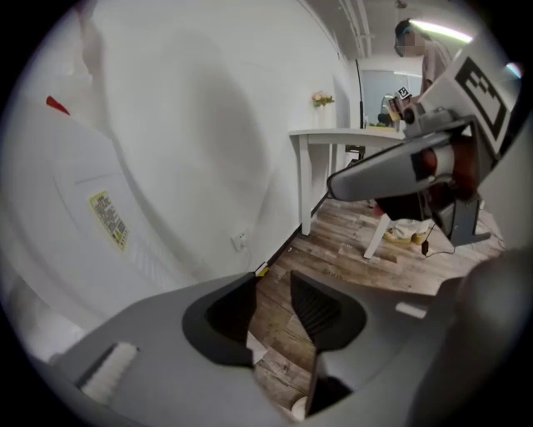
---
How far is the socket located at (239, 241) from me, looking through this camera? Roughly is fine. I'd estimate 52 cm.
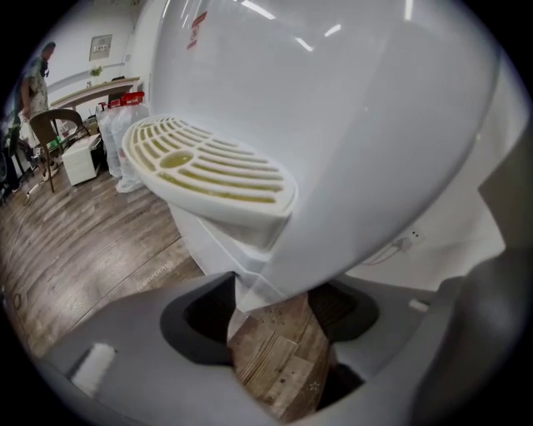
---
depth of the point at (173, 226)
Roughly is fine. I'd estimate 47 cm.
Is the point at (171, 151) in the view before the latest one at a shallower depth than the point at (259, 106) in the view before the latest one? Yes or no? yes
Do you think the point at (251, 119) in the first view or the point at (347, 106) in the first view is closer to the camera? The point at (251, 119) in the first view, it seems.
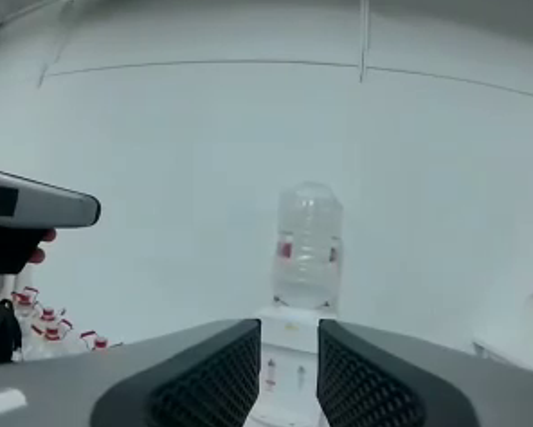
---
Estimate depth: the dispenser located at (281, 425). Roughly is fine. It's 86 cm away.
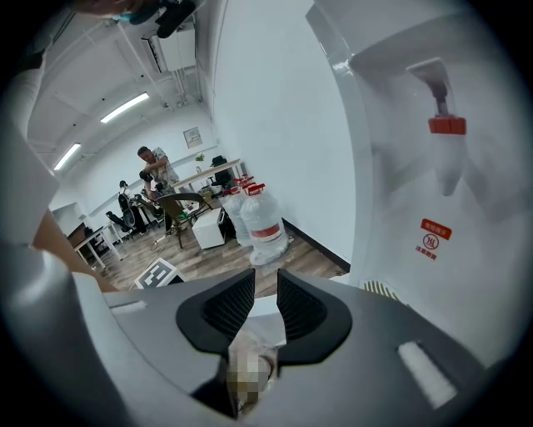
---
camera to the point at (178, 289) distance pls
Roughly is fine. The depth is 6 cm.
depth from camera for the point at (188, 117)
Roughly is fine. I'd say 286 cm.
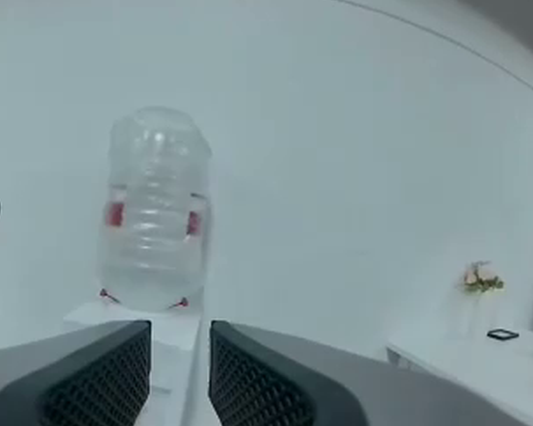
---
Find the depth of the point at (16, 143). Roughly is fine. It's about 64 cm away.
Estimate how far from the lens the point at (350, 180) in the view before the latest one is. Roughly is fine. Somewhere near 41 cm.
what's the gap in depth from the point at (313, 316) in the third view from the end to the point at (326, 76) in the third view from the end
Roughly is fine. Just about 38 cm.
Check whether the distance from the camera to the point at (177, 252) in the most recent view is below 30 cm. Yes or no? no
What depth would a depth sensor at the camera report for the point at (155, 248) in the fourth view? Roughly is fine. Maybe 152 cm.
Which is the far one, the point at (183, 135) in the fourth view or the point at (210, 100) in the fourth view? I'd go with the point at (183, 135) in the fourth view.
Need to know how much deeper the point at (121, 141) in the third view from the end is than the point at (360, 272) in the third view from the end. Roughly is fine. About 36 cm further away.
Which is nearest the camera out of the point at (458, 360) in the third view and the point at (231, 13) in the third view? The point at (458, 360) in the third view, I think.
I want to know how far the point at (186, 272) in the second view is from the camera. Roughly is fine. Approximately 37 cm.
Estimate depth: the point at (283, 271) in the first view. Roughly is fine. 74 cm from the camera.
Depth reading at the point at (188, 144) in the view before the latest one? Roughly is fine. About 312 cm from the camera.
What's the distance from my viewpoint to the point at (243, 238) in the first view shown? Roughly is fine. Around 52 cm.
